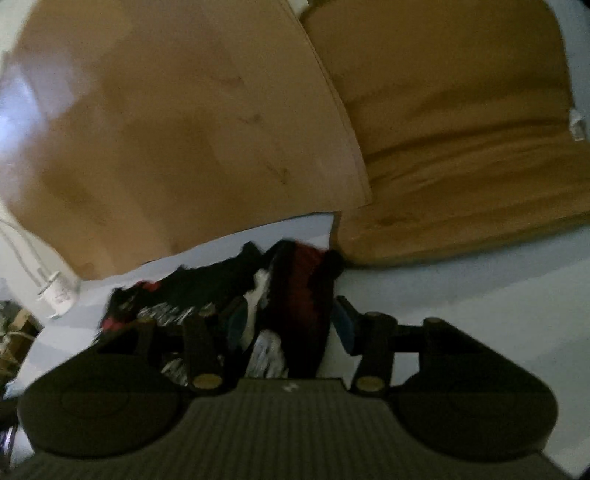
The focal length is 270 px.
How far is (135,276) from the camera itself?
1.363ft

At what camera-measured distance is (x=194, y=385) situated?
0.186 ft

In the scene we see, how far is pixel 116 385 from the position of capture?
0.163ft

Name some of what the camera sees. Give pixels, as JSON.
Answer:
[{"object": "white cup", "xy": [57, 291]}]

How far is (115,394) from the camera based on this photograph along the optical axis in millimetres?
47

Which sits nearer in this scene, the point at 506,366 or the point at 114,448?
the point at 114,448

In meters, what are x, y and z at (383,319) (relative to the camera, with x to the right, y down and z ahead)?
(0.033, 0.024, 0.096)

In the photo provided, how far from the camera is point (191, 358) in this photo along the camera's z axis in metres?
0.07

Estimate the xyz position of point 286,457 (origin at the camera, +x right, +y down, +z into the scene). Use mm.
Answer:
(-2, 35, 38)

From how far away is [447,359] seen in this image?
0.06m

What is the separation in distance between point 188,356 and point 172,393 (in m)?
0.02

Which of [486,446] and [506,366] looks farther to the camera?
[506,366]

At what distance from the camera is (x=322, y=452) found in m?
0.04

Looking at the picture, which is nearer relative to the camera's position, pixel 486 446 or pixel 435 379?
pixel 486 446

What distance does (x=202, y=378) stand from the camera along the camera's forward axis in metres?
0.06

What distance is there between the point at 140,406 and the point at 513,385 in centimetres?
8.9

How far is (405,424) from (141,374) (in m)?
0.06

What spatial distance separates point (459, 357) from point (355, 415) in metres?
0.04
